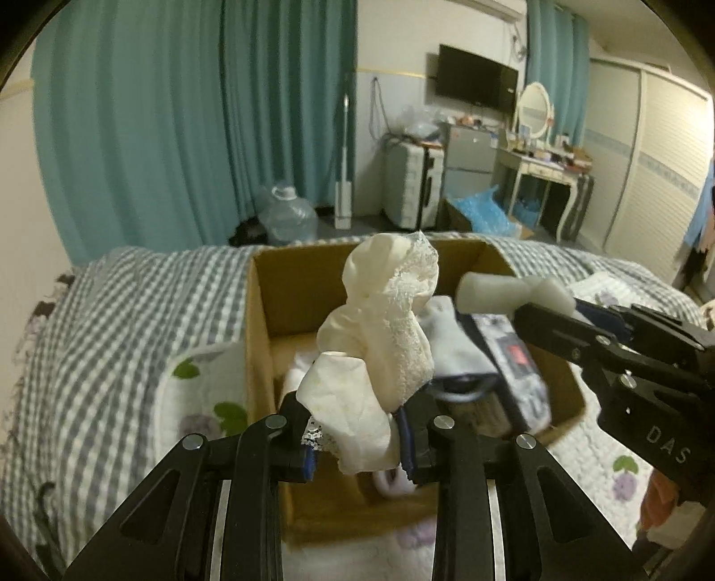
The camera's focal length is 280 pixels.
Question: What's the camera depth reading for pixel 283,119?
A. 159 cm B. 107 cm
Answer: A

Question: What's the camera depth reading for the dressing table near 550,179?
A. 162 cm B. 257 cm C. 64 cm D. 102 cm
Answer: A

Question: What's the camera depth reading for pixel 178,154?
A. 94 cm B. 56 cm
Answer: A

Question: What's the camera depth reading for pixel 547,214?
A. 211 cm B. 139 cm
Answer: A

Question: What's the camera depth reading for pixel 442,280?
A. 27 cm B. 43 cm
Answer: A

